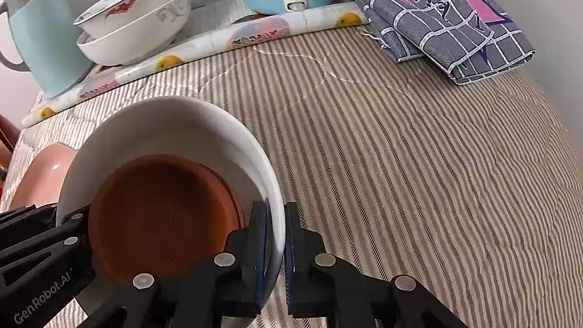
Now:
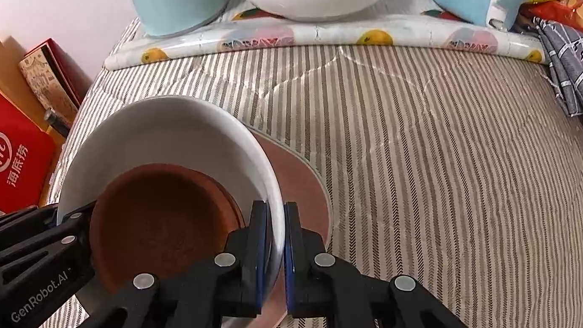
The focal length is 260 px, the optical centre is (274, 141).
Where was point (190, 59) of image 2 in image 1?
[66, 111]
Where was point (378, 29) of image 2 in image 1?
[168, 55]
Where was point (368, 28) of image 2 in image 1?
[161, 57]
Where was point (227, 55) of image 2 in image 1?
[85, 103]
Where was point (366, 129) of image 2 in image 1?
hidden
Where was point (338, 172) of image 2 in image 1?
hidden
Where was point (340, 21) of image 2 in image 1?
[147, 58]
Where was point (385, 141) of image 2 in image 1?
hidden
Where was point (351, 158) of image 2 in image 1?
hidden
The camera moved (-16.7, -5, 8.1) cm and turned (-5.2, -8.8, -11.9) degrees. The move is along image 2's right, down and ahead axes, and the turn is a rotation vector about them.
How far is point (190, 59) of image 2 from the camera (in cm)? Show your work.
Same point in image 1: (66, 111)
Lens distortion: too large to triangulate
Depth by eye ≈ 27.7 cm
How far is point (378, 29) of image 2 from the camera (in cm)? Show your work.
Same point in image 1: (168, 55)
Lens distortion: too large to triangulate
Depth by eye ≈ 23.0 cm
